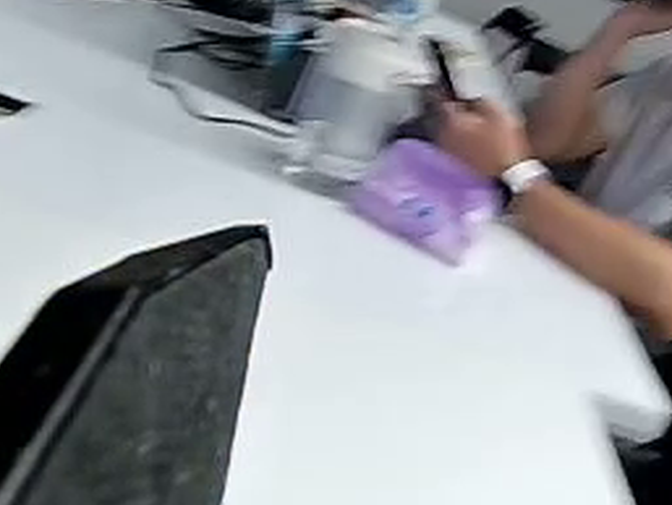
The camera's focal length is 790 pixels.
measured depth of the spot at pixel [605, 404] ... 52.7cm.
the spot at pixel [336, 176] depth estimate ... 69.7cm.
range the spot at pixel [330, 153] to the spot at pixel [336, 176] ... 2.3cm.
distant one of the spot at pixel [367, 124], the spot at pixel [171, 317] ... The spot at pixel [367, 124].
the spot at pixel [126, 276] z-depth ... 8.1cm.
viewer distance to the spot at pixel [330, 153] ... 68.4cm.
